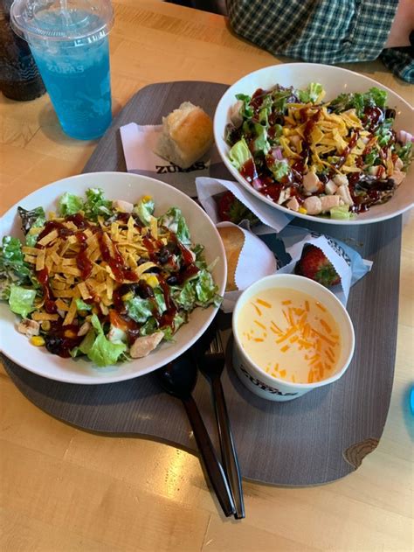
Next: the blue drink at <78, 86> or the black plastic fork, which is closer to the camera? Tell me briefly. Answer: The black plastic fork is nearer.
What's the depth of the black plastic spoon in this frame? No need to be exact. Tell me briefly. Answer: 525 mm, roughly.
